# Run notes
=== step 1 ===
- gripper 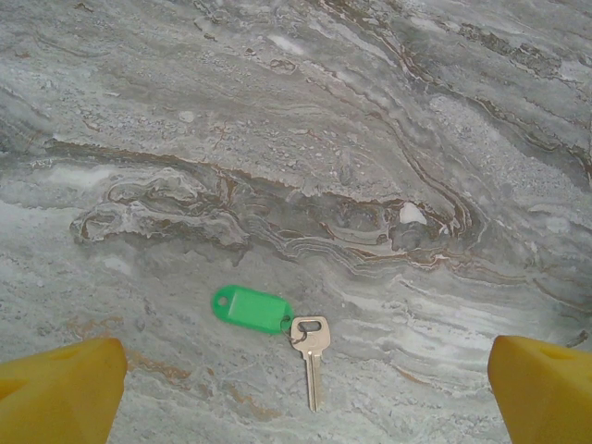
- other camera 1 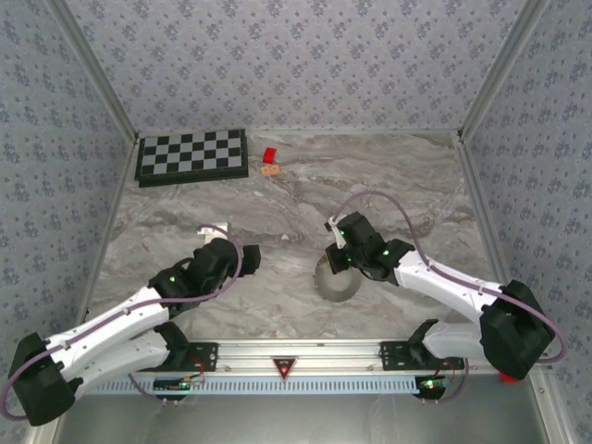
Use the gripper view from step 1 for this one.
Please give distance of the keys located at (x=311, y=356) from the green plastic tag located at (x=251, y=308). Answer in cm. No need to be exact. I'd say 5 centimetres.
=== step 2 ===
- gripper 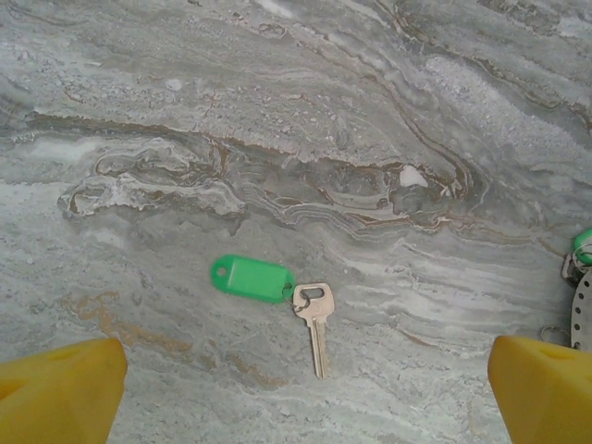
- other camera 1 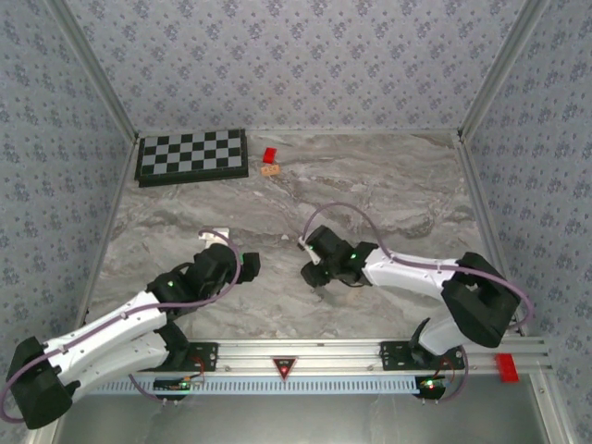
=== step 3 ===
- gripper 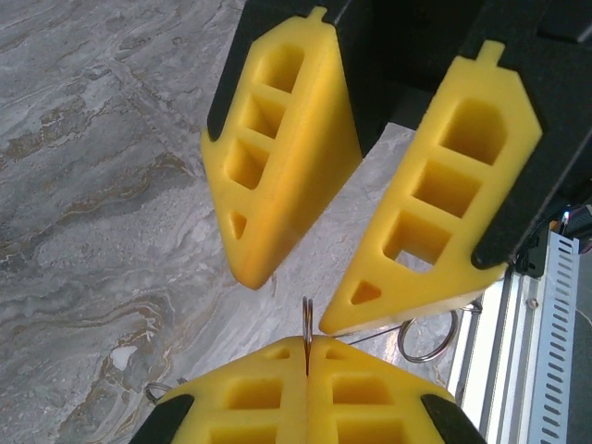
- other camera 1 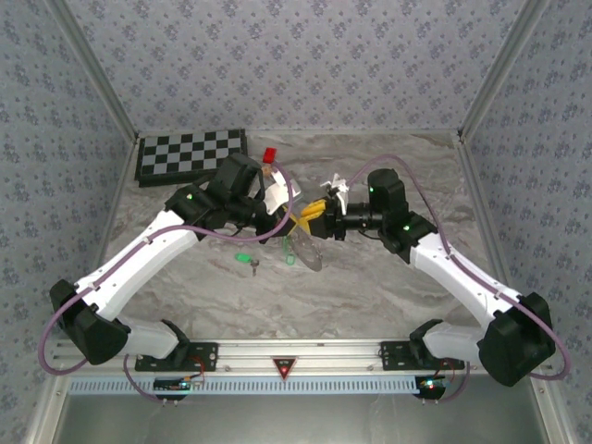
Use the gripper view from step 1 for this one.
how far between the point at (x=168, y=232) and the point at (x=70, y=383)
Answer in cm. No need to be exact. Straight line: 16 centimetres.
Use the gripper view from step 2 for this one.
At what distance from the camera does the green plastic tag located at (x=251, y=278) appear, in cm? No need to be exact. 21 centimetres.
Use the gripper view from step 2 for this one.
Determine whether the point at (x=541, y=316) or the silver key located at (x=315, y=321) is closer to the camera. Looks like the silver key located at (x=315, y=321).
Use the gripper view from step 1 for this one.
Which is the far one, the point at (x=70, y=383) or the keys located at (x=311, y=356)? The keys located at (x=311, y=356) sits farther back.
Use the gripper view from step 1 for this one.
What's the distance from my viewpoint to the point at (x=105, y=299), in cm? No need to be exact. It's roughly 20 centimetres from the lens.
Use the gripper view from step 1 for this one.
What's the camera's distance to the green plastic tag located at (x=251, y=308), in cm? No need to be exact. I'd say 22 centimetres.
